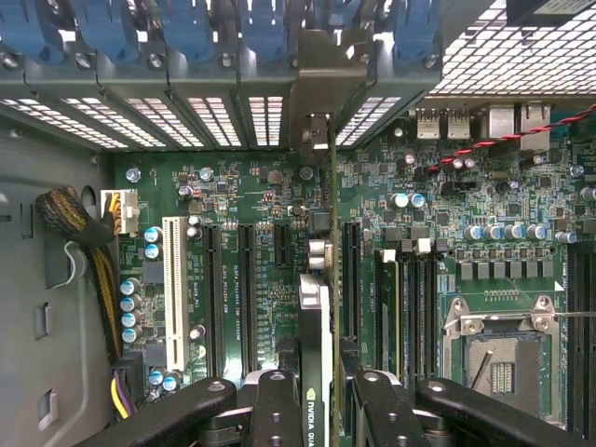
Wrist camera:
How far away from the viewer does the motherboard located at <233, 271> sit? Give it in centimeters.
approx. 21.7 centimeters
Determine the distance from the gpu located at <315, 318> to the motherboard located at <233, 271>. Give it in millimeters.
approx. 93 millimeters
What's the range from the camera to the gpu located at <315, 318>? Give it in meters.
approx. 0.135 meters
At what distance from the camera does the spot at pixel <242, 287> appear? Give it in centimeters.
approx. 21.7 centimeters
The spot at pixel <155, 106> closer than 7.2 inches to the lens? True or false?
true
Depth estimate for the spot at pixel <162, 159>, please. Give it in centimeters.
approx. 21.3 centimeters
